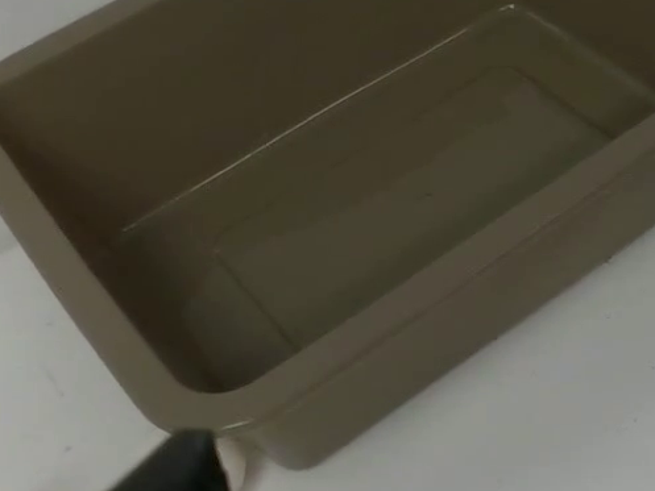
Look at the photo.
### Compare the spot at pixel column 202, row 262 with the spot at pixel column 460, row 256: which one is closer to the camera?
spot at pixel column 460, row 256

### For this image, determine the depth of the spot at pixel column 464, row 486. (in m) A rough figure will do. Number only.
0.44

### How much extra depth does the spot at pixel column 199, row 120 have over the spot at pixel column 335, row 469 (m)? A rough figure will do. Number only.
0.10

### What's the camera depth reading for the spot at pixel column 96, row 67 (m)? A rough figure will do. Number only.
0.51

